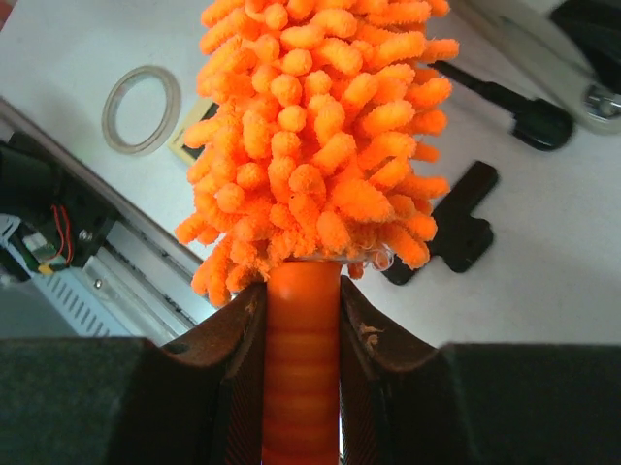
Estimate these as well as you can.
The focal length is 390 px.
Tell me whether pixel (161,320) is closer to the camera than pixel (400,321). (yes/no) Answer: No.
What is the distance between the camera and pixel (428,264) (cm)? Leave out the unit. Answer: 26.1
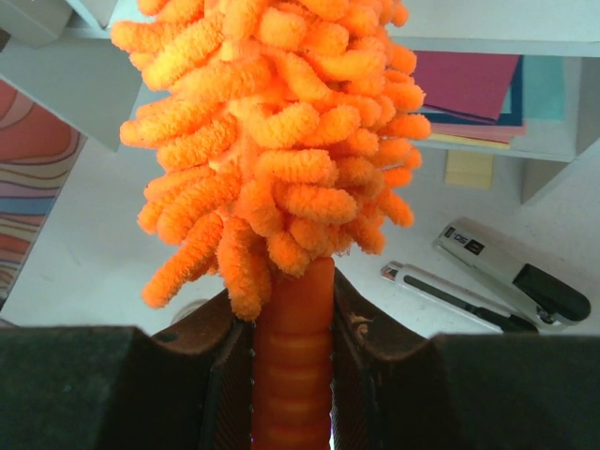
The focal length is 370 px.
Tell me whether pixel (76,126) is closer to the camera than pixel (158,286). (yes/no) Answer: No.
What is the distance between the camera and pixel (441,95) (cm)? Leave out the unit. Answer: 33.1
